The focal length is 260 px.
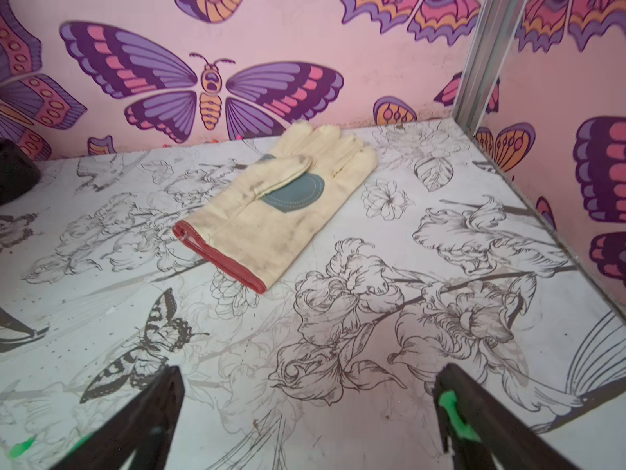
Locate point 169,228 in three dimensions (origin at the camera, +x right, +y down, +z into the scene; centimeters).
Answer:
(-16.1, -0.7, 29.6)

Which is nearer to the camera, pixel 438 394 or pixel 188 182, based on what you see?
pixel 438 394

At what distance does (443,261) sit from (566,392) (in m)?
0.110

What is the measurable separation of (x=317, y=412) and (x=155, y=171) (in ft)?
1.160

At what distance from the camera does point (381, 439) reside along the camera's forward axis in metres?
0.163

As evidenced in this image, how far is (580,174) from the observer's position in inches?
10.67

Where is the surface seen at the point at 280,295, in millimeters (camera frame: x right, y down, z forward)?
(-28, 49, 231)

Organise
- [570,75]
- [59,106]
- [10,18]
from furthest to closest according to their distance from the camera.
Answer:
[59,106]
[10,18]
[570,75]

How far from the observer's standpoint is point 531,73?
316 mm

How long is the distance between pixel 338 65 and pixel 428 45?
0.125 m

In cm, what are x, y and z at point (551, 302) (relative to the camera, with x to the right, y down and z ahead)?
(18.8, 5.0, 21.0)

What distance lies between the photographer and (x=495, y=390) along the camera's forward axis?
176mm

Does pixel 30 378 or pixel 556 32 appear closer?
pixel 30 378

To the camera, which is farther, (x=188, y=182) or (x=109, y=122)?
(x=109, y=122)

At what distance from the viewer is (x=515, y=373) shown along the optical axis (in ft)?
0.594

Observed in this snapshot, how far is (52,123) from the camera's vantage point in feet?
1.353

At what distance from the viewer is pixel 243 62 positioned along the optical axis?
367 millimetres

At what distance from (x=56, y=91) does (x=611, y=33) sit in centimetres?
66.6

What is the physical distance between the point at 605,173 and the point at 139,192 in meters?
0.510

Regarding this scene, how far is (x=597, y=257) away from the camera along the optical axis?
260mm

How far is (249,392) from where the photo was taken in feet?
0.606

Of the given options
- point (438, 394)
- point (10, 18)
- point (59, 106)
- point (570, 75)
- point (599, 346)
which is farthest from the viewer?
point (59, 106)

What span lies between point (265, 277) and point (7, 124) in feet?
1.688
